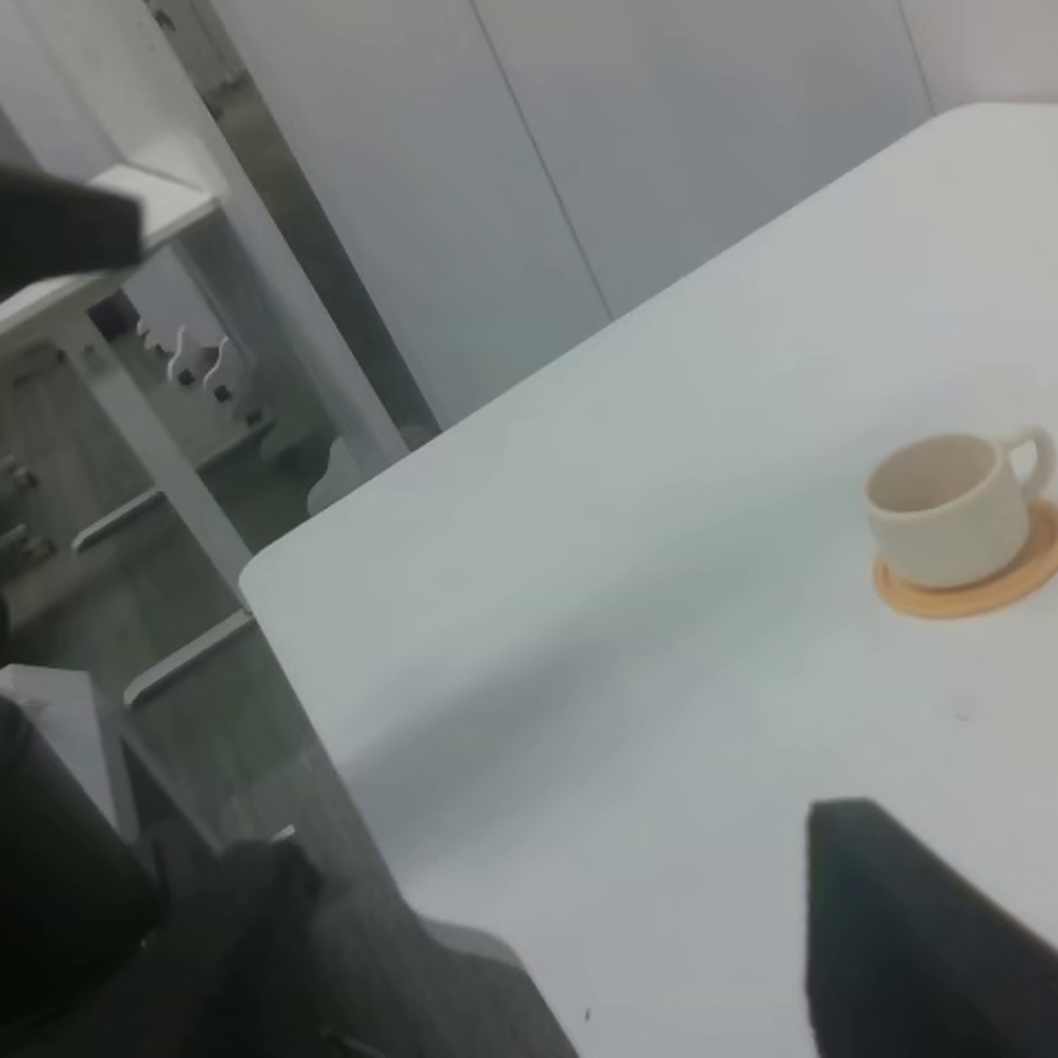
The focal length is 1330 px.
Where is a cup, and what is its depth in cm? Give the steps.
Location: (948, 503)
Opposite edges: (868, 517), (1029, 504)
Apparent size = √((1029 − 868)² + (517 − 504)²) = 162 px
Real size ≈ 5.6 cm
Depth = focal length × real size ÷ apparent size = 1330 × 5.6 ÷ 162 = 46.0 cm
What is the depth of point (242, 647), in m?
2.188
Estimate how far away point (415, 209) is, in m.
1.512
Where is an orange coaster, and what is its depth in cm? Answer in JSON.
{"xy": [1048, 550], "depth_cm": 48.3}
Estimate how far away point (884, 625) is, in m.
0.490
